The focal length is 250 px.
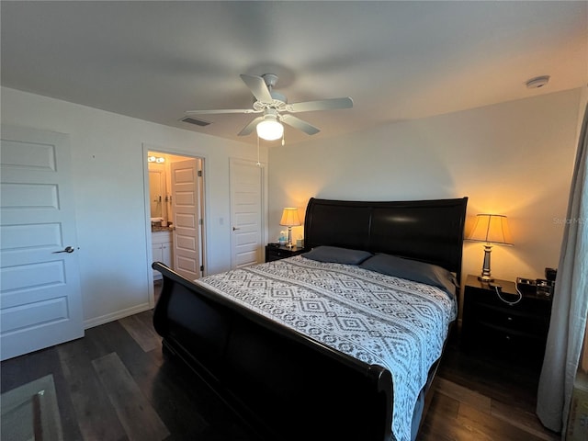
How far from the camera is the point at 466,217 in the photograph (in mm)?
2729

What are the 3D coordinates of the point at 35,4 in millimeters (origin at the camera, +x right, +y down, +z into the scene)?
(-1362, -1139, 1303)

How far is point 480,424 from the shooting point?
1.67 meters

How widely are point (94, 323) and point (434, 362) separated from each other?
3.51 m

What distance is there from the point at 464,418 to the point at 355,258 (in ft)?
5.31

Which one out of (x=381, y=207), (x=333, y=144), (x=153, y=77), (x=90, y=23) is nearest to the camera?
(x=90, y=23)

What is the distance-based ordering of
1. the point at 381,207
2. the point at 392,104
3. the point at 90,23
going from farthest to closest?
the point at 381,207, the point at 392,104, the point at 90,23

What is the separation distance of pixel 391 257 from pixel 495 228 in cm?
99

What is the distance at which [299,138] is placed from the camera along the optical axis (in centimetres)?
398

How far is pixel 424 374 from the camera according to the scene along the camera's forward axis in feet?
5.00

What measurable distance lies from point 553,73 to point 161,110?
143 inches

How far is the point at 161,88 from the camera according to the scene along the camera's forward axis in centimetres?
226

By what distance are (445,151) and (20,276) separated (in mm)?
4546

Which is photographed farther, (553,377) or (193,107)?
(193,107)

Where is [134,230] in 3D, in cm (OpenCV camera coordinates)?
(-205, 12, 318)

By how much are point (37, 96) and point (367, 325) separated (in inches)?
142

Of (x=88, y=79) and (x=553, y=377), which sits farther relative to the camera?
(x=88, y=79)

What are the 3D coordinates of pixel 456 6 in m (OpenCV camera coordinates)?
(0.85, -1.12, 1.29)

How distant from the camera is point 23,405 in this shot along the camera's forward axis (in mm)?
1778

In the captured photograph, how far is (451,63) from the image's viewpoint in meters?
1.81

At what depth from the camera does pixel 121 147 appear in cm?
299

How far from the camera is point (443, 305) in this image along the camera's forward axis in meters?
1.97

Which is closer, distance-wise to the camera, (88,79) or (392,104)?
(88,79)
